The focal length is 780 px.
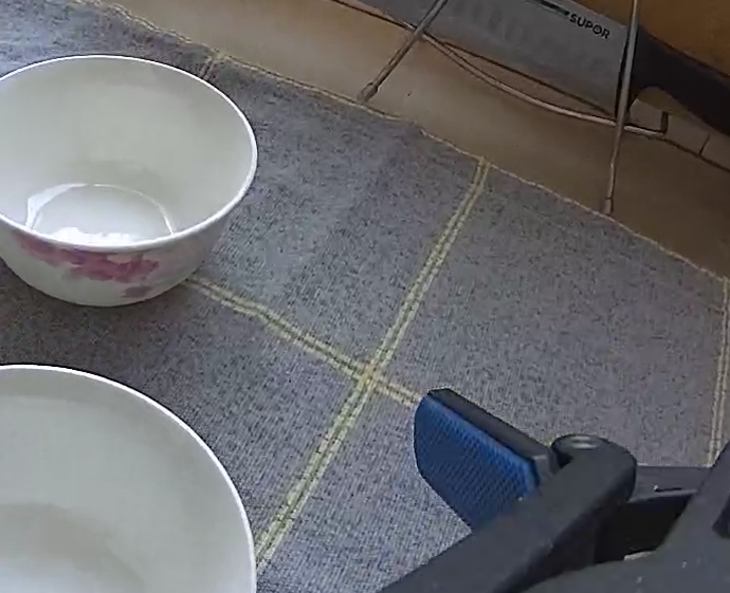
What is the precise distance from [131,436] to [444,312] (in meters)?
0.16

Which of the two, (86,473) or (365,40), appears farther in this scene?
(365,40)

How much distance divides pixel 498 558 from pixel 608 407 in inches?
10.35

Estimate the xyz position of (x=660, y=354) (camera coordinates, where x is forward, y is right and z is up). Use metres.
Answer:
(0.347, 0.138, -0.029)

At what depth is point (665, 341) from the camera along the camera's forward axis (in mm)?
353

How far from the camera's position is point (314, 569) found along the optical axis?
0.787 feet

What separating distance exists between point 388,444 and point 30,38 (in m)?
0.29

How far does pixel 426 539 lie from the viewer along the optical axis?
256mm

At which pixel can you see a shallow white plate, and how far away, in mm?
(54,498), 216 mm

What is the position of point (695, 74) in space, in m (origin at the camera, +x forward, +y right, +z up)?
(0.369, 0.175, 0.105)

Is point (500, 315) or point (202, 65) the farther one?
point (202, 65)

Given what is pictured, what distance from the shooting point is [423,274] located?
0.34 metres

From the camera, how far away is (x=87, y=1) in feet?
1.41

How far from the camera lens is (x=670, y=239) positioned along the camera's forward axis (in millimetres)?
408

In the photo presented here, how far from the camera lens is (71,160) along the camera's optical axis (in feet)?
1.01

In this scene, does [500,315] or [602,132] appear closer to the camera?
[500,315]

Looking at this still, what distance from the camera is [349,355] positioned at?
0.30 meters

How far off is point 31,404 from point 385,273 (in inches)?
6.69

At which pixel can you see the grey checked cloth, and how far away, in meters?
(403, 244), 0.352 meters
